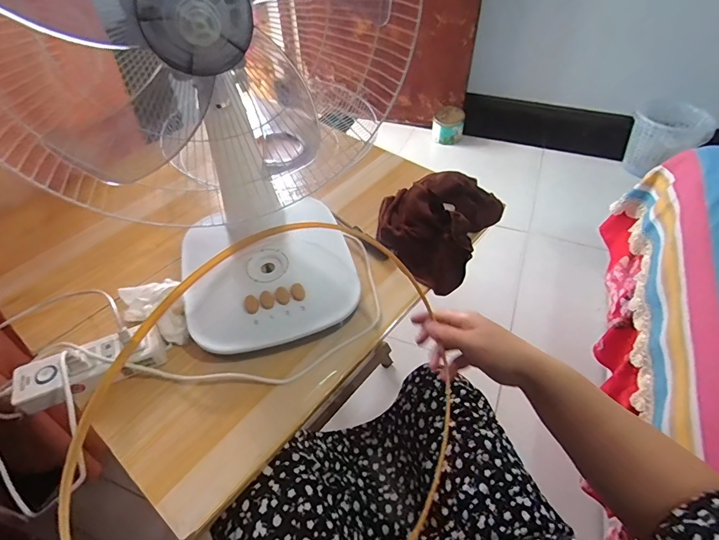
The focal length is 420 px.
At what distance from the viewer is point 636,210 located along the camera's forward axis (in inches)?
45.75

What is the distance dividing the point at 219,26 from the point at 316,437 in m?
0.524

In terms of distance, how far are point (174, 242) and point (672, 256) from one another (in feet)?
3.230

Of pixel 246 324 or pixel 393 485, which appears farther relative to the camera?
pixel 393 485

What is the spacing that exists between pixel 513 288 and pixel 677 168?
0.526 meters

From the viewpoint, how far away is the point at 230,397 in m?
0.522

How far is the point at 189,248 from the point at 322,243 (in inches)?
7.87

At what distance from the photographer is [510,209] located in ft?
6.701

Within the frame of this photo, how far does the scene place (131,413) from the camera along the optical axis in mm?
513

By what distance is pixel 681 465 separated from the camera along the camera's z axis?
1.264 ft

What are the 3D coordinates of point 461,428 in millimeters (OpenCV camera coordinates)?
(137, 214, 567)

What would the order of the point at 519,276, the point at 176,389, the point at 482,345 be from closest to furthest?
1. the point at 482,345
2. the point at 176,389
3. the point at 519,276

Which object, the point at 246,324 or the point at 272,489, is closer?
the point at 272,489

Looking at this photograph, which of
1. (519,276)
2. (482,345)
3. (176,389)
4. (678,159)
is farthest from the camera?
(519,276)

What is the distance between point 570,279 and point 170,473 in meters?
1.240

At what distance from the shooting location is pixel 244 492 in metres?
0.471

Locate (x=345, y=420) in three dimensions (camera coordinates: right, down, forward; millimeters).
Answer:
(-35, 393, 1097)

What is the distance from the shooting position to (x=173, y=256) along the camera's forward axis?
0.670 meters

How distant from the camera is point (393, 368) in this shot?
3.777 ft

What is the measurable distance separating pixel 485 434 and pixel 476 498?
0.081 metres

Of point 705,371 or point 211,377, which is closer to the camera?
point 211,377

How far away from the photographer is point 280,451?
0.505m

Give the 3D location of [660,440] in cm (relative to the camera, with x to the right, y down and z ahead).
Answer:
(28.6, 16.2, 39.9)
